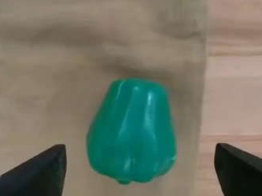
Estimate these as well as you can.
Could a parallel gripper set to 6 centimeters close around the green pepper at x=131, y=132? True or false?
true
Please report the distance between the lens and the green pepper at x=131, y=132. Reply in plain English.
13.2 centimeters or so.
